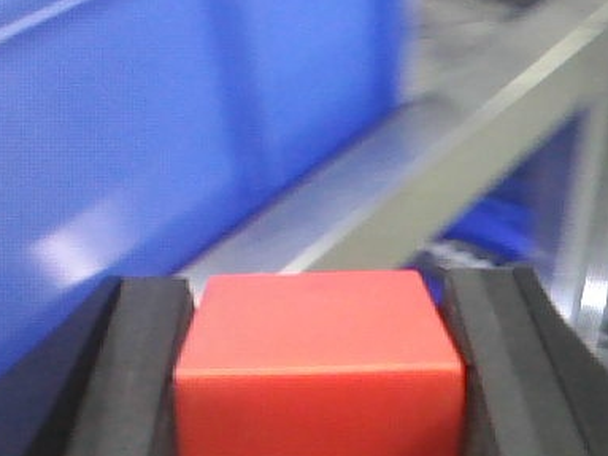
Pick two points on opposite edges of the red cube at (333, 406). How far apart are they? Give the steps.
Real size ≈ 3.3 cm
Opposite edges: (177, 406), (464, 406)
Size in the image = 464 - 177 = 287 px
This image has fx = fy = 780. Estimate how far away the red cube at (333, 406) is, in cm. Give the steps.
Depth = focal length · real size / size in the image = 780 · 3.3 / 287 = 9.0 cm
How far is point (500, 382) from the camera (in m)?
0.086
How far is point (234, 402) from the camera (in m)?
0.089
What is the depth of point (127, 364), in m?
0.090
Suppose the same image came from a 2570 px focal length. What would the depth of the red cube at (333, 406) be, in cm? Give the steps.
Depth = focal length · real size / size in the image = 2570 · 3.3 / 287 = 29.6 cm
